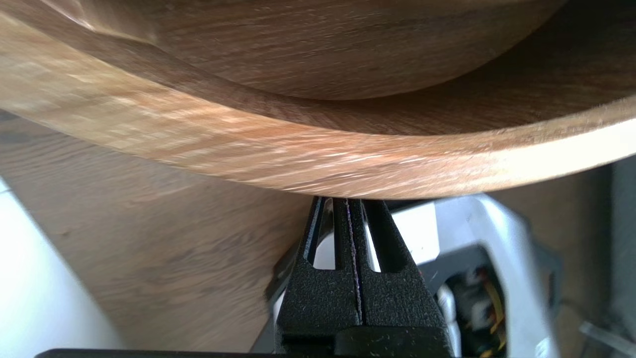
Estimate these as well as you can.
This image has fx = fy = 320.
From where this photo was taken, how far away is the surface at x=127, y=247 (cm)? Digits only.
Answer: 66.8
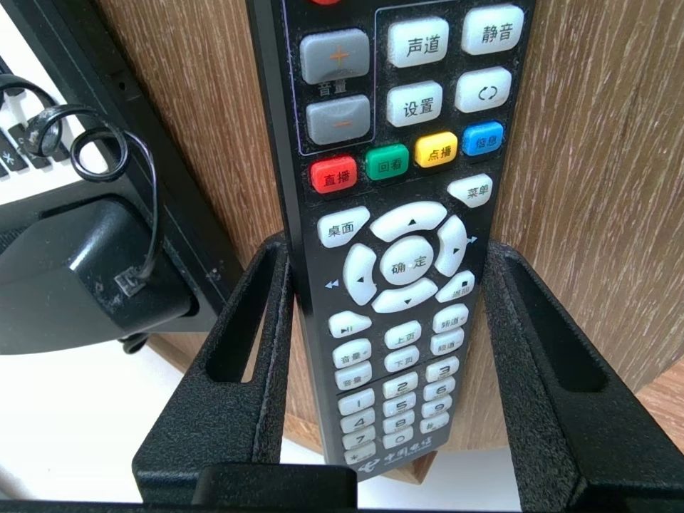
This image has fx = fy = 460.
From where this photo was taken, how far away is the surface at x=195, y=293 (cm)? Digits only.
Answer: 17.5
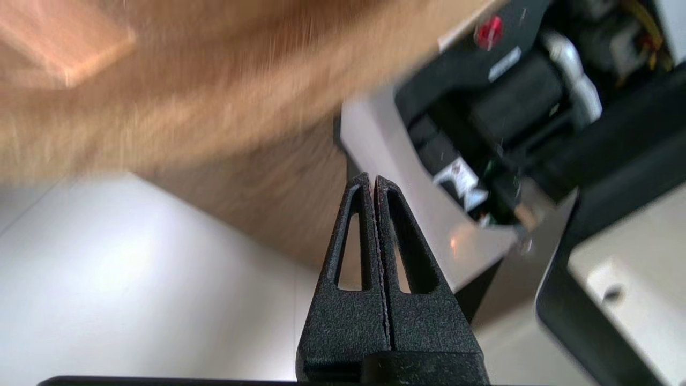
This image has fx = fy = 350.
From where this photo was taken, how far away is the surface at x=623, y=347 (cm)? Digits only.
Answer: 21.0
